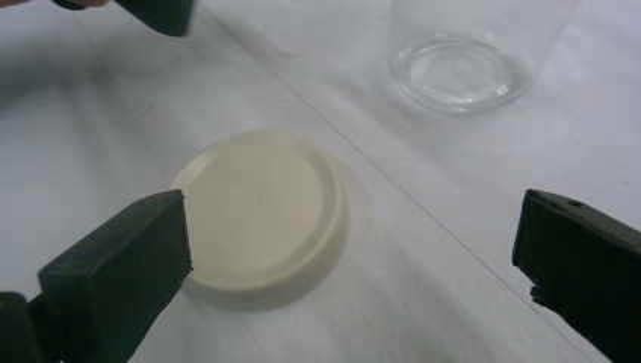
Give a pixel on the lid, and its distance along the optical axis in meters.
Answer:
(260, 217), 0.138 meters

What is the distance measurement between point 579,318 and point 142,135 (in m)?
0.216

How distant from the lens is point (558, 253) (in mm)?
73

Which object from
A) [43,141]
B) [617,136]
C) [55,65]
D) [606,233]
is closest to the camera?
[606,233]

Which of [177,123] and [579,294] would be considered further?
[177,123]

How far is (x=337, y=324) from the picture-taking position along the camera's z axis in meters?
0.130

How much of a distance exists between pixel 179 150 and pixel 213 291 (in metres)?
0.095

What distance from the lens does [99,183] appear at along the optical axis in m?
0.181

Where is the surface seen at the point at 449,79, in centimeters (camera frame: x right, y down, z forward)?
(7.9, -6.2, 20.0)

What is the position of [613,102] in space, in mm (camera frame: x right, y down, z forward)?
(160, -43, 178)

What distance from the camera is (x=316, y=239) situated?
0.129m

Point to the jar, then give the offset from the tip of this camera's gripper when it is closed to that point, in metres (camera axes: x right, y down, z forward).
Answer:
(463, 68), offset (0.081, -0.077, 0.093)

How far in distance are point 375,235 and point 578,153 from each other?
0.111 metres

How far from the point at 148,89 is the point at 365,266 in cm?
18.7

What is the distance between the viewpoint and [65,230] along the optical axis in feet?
0.545

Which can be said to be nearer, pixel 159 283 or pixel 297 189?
pixel 159 283

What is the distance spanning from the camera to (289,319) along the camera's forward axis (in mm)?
132

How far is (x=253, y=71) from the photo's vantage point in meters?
0.224

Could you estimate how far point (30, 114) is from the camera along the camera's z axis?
219mm
